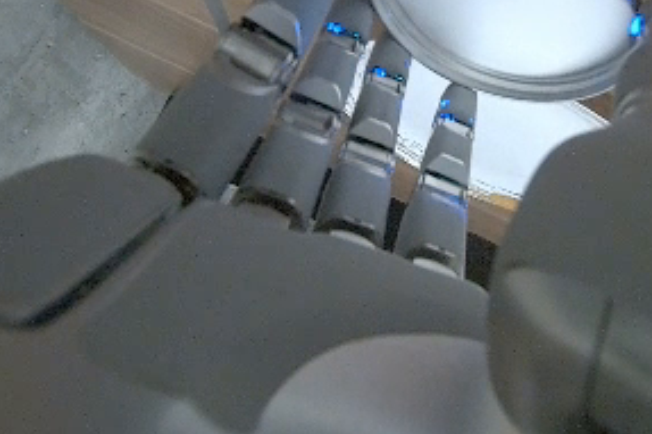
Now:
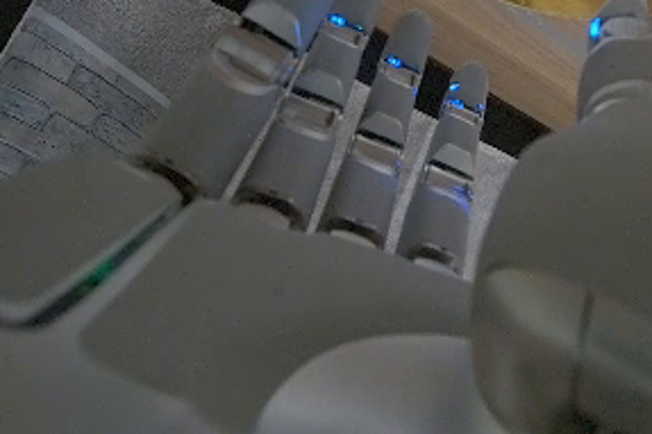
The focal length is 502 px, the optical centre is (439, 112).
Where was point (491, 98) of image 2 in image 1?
hidden
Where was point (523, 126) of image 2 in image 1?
hidden
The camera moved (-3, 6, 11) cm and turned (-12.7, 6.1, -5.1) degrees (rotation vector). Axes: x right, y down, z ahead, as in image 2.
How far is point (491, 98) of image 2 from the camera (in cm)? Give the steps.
Same point in image 1: hidden, so can't triangulate
Depth ≈ 66.5 cm
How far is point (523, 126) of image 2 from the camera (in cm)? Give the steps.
Same point in image 1: hidden, so can't triangulate
Depth ≈ 67.7 cm
